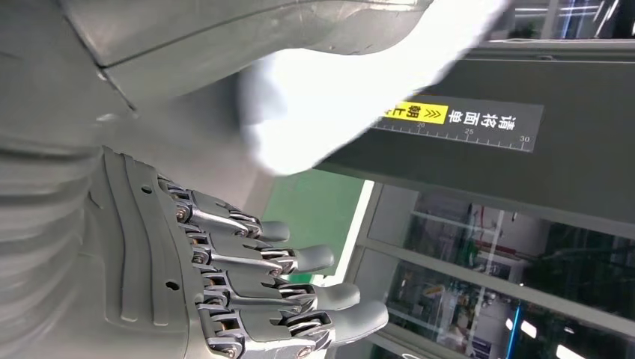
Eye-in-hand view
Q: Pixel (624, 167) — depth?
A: 25.3cm
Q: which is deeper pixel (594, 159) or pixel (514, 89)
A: pixel (514, 89)
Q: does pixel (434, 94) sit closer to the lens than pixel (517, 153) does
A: no
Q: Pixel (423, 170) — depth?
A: 32.6cm
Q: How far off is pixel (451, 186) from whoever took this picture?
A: 30.9cm
